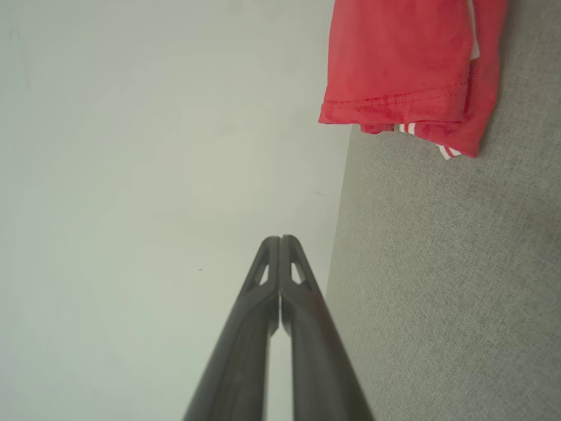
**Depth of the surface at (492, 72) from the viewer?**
171 millimeters

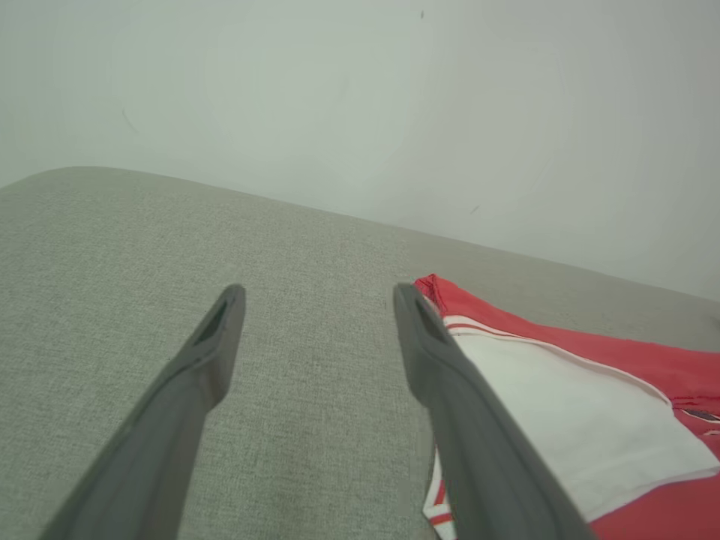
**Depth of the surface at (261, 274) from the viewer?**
290 millimeters

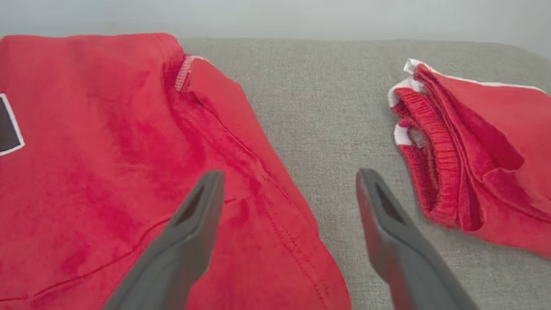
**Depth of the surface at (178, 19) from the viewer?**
516 millimeters

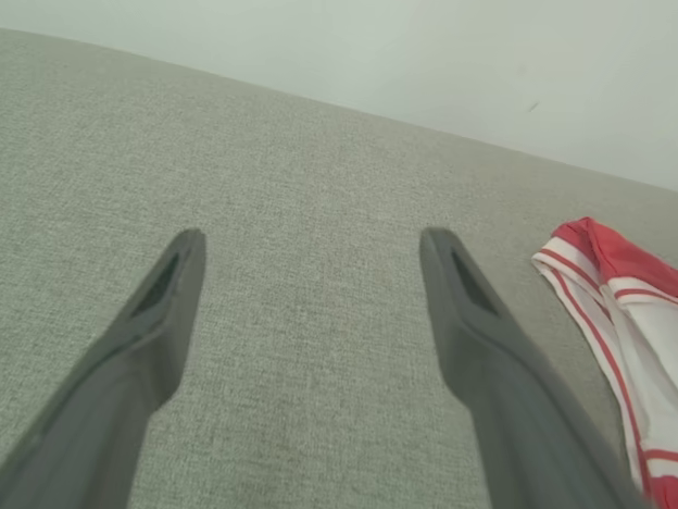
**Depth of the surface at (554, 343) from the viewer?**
268 millimeters

